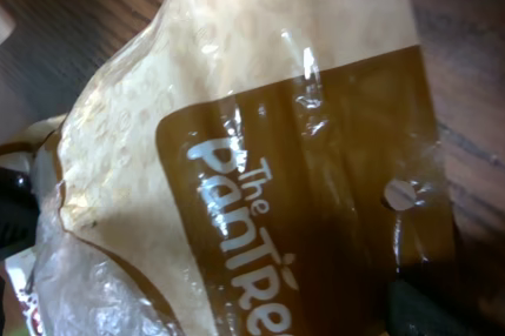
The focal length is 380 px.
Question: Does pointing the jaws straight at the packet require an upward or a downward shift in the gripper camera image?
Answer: up

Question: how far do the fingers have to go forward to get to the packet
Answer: 1.5 centimeters

